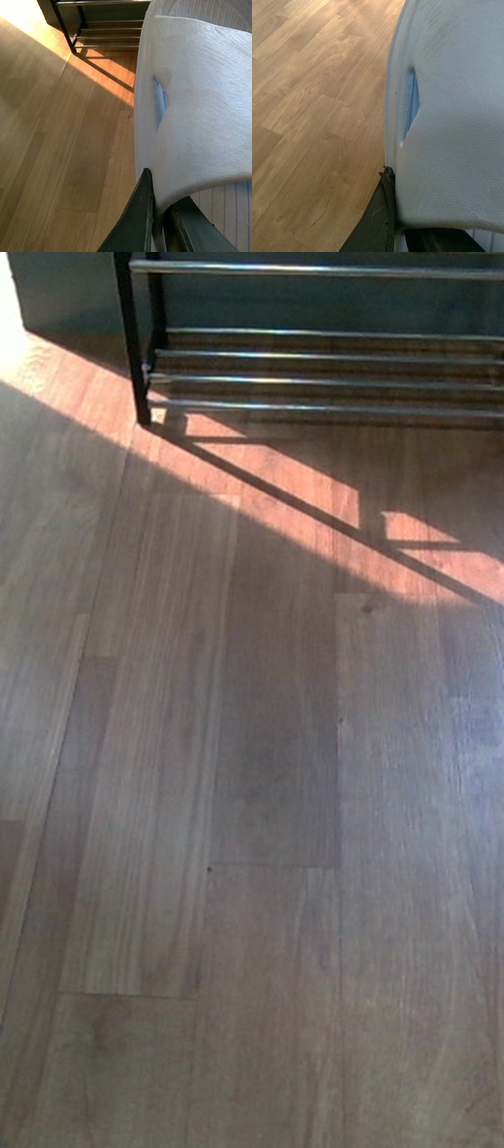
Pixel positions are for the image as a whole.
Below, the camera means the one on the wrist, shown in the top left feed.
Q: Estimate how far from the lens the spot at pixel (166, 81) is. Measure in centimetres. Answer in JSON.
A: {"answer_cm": 8.6}
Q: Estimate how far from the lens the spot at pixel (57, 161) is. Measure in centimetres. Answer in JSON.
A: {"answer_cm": 61.2}
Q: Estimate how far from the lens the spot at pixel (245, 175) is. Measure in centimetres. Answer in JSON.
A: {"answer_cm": 5.8}
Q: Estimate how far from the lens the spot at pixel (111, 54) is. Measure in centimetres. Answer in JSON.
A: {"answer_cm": 80.1}
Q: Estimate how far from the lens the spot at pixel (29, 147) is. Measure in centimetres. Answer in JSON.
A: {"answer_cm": 64.6}
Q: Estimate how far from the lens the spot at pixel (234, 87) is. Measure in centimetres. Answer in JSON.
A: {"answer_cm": 7.3}
